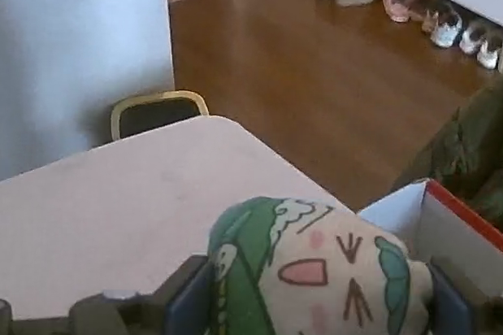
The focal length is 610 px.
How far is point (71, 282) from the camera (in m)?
0.453
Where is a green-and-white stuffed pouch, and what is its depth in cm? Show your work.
Pixel: (320, 298)
Endpoints: (214, 314), (426, 329)
Apparent span = √((426 − 214)² + (329 − 314)²) = 213 px
Actual span ≈ 4.8 cm
Distance from the camera = focal length × actual span / apparent span = 610 × 4.8 / 213 = 13.7 cm
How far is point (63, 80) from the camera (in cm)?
128.2
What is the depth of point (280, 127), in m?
1.904
